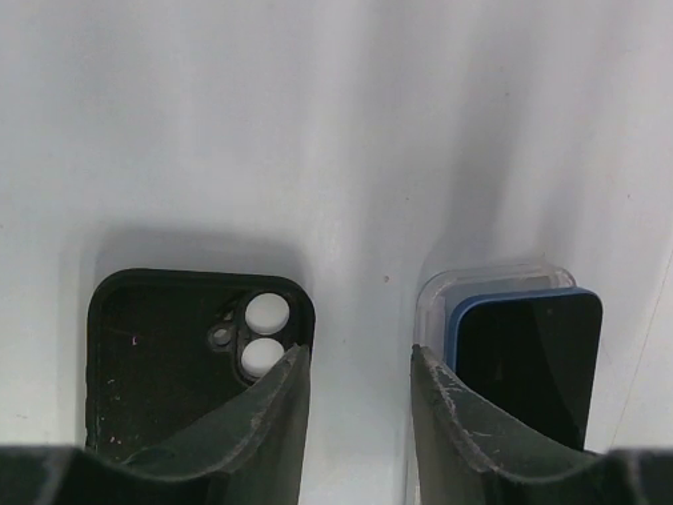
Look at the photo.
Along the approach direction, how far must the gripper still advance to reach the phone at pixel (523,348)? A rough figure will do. approximately 4 centimetres
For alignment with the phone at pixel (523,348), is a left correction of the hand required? no
